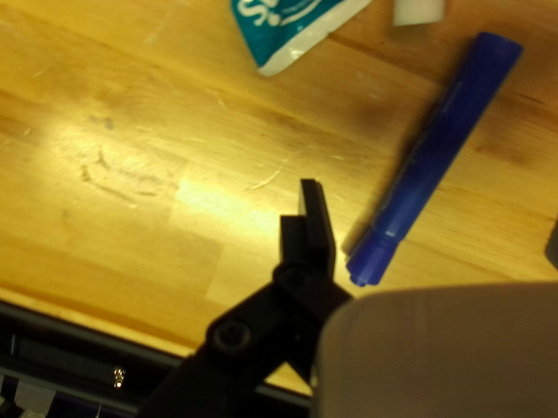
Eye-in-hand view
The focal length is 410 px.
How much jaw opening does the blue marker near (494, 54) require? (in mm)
16 mm

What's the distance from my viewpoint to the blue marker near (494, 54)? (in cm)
15.5 cm

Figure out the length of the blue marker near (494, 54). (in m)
0.119 m

